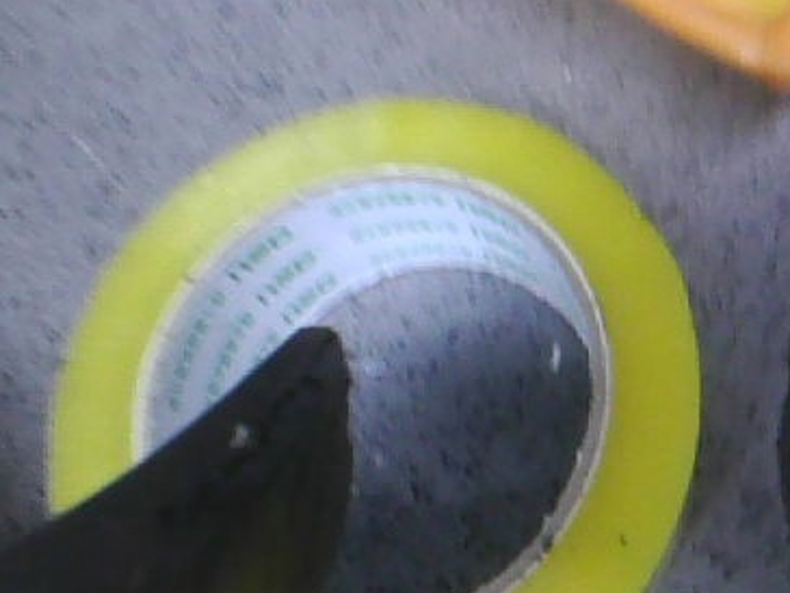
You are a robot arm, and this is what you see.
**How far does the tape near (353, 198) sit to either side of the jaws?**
1.5 in to the left

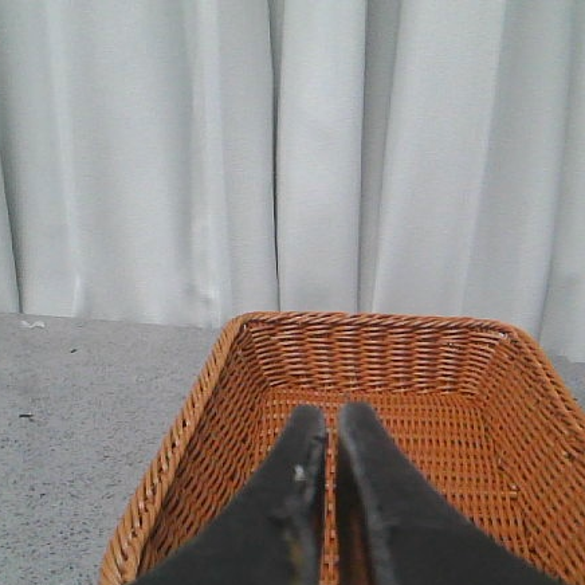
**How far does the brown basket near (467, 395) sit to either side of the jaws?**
4.7 in to the right

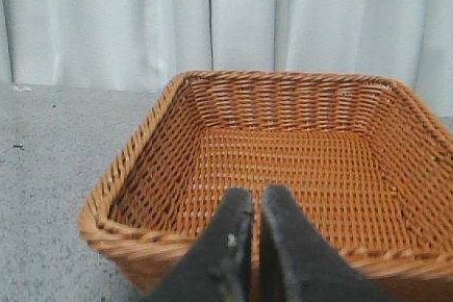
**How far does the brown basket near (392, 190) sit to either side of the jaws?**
4.6 in to the right

